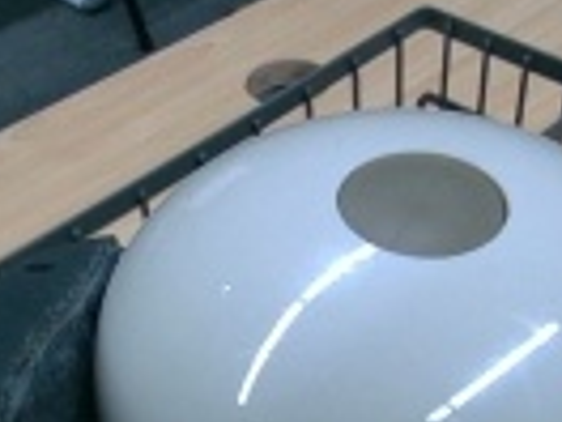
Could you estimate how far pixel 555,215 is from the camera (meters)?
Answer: 0.084 meters.
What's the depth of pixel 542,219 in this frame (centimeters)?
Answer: 8.3 centimeters.
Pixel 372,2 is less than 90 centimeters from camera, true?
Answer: Yes.
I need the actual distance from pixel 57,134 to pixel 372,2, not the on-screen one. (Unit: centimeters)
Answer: 22.5 centimeters.
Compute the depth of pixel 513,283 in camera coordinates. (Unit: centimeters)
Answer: 7.7 centimeters.
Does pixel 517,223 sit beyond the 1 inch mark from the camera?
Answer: Yes.
